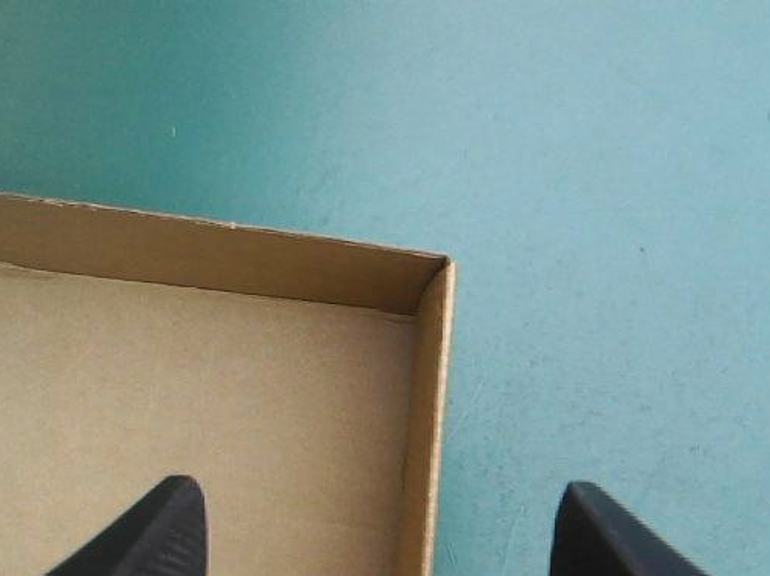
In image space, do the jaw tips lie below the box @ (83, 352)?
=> yes
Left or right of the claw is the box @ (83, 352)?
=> left
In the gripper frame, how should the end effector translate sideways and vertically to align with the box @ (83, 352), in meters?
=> left by 0.124 and down by 0.049
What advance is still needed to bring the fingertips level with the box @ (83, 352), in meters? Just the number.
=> 0.198
